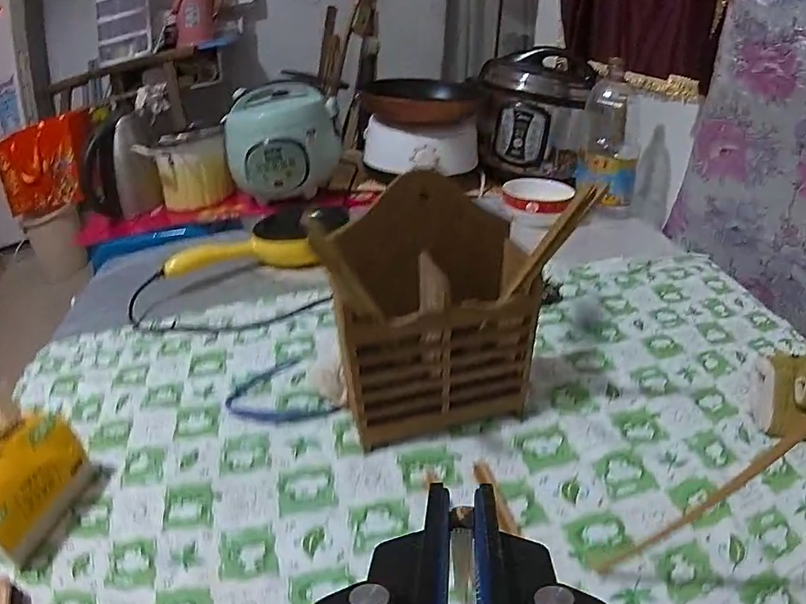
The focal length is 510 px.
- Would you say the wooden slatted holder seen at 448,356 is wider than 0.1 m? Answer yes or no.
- Yes
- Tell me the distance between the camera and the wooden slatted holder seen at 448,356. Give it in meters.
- 0.365 m
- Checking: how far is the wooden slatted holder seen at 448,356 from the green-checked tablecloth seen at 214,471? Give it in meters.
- 0.204 m
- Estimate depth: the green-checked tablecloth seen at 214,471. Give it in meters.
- 0.356 m
